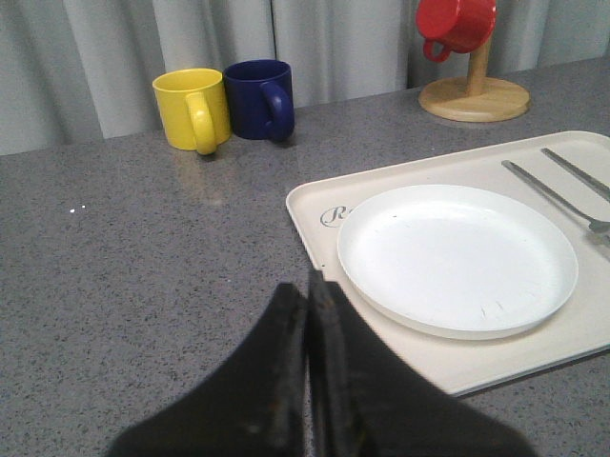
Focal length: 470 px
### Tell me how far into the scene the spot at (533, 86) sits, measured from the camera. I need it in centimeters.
It's 70.9 centimeters away.

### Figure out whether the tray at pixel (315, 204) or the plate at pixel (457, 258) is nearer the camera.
Looks like the plate.

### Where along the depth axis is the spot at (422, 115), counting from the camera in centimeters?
64.7 centimeters or so.

